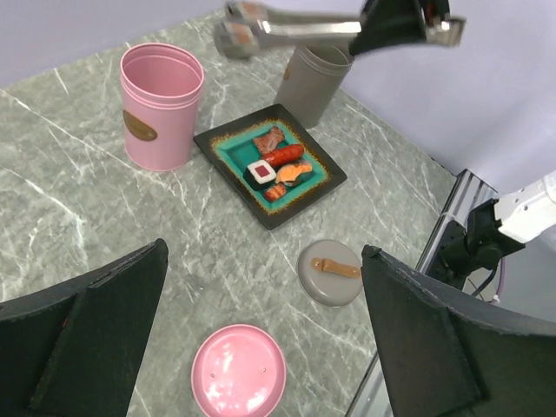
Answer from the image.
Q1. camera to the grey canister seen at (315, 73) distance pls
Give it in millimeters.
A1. 594

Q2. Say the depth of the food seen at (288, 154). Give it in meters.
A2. 0.599

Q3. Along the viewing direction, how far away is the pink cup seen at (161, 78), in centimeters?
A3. 49.9

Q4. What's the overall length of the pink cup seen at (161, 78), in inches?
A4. 7.2

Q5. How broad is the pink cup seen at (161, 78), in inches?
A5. 3.7

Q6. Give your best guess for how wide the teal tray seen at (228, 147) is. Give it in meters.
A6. 0.206

